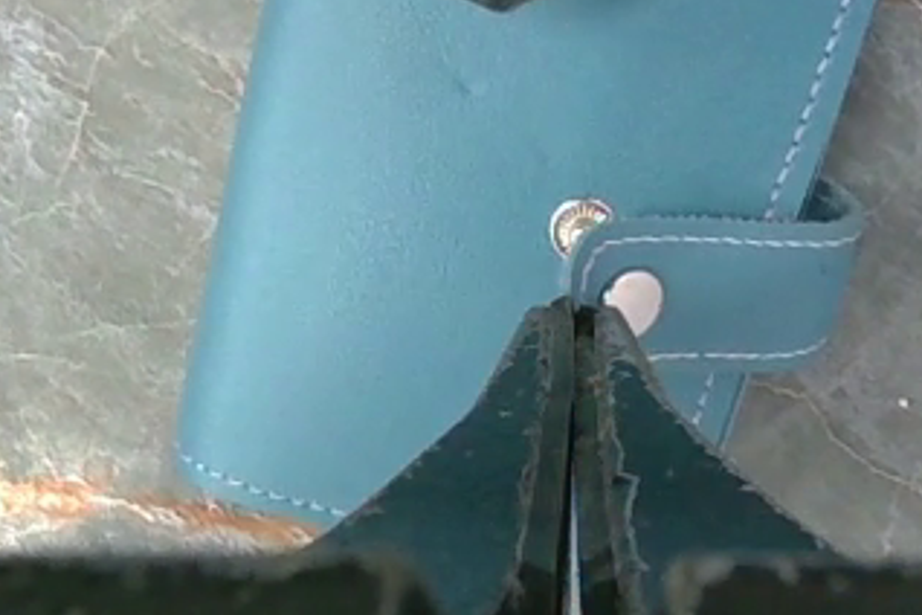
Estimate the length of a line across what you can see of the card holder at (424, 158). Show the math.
True span ≈ 8.0 cm
Edge pixels: (241, 114), (856, 235)
Span in pixels = sqrt((856 - 241)^2 + (235 - 114)^2) = 627 px
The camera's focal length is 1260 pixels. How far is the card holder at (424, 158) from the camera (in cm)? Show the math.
Distance = focal length * true span / span in pixels = 1260 * 8.0 / 627 = 16.1 cm
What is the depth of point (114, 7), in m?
0.18
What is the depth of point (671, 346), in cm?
16.1
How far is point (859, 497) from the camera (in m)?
0.19
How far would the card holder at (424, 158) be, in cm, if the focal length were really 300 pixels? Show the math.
Distance = focal length * true span / span in pixels = 300 * 8.0 / 627 = 3.8 cm
